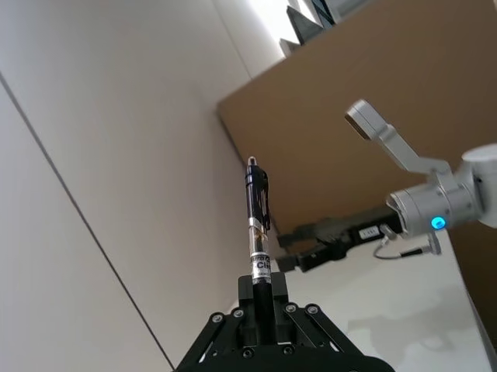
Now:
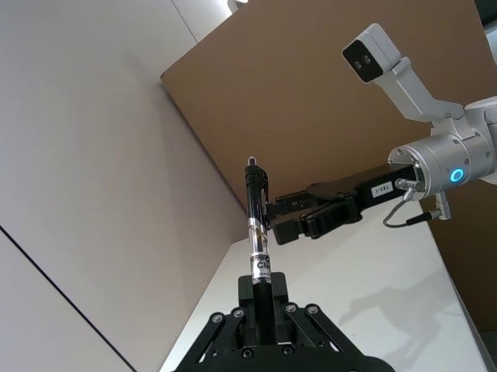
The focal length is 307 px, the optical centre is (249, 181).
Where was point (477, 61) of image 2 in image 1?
out of view
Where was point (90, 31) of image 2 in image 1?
[165, 63]
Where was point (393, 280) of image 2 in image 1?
[416, 305]
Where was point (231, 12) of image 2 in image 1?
[283, 54]
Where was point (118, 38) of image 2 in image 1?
[186, 70]
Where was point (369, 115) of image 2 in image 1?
hidden
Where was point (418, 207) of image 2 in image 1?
[448, 244]
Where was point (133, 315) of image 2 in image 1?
[171, 311]
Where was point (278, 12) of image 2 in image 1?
[327, 57]
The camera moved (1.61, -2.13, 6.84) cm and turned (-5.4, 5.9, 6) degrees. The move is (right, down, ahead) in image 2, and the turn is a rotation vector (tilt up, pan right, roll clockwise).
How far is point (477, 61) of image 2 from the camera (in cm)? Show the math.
Match in image 1: out of view, so can't triangulate
Estimated depth ≈ 57.3 cm
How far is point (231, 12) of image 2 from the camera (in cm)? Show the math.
Match in image 1: (283, 54)
Lens distortion: small
With the camera's turn undone = (283, 54) rotated by (5.4, -5.9, -6) degrees = (237, 18)
Parallax in x = 237 - 231 = 6 px, too small to triangulate
Estimated depth ≈ 126.7 cm
